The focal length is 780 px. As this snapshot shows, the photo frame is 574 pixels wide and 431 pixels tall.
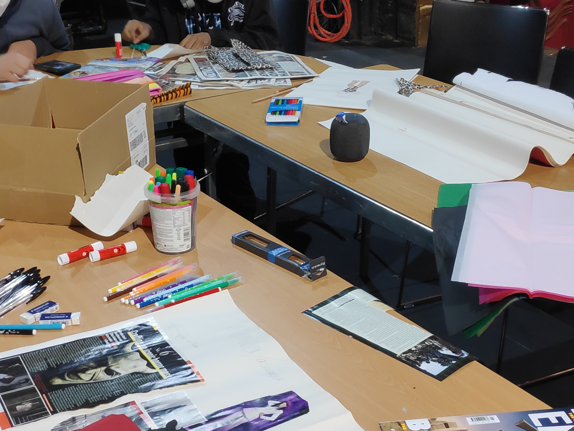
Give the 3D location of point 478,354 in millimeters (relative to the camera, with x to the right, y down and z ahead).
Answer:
(599, 434, 2463)

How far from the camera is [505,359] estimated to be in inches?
95.9

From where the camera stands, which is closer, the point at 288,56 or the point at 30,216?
the point at 30,216

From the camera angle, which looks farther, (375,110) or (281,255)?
(375,110)

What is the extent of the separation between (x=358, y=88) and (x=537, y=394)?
1.04m

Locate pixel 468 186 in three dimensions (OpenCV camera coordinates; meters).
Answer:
(0.38, -0.06, 1.66)

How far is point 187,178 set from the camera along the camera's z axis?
1.49 meters

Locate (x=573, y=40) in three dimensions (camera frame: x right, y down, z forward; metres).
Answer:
(2.39, -1.46, 6.58)

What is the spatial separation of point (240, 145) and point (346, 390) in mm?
1084

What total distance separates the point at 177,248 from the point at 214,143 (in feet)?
4.68

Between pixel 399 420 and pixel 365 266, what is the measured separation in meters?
1.72

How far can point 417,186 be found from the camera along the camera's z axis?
1.72 meters

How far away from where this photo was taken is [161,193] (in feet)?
4.80

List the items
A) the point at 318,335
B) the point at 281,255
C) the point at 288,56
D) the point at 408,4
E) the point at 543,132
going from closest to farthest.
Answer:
the point at 318,335, the point at 281,255, the point at 543,132, the point at 288,56, the point at 408,4

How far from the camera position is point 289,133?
206 centimetres

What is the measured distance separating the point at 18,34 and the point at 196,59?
661mm

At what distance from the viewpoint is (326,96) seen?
231 centimetres

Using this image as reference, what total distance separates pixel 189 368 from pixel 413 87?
1.33 meters

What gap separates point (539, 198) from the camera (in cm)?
157

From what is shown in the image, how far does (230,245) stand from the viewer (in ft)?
5.04

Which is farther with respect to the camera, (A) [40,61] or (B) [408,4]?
(B) [408,4]

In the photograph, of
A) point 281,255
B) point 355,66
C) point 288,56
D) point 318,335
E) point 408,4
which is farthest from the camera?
point 408,4

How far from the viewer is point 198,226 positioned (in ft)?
5.28
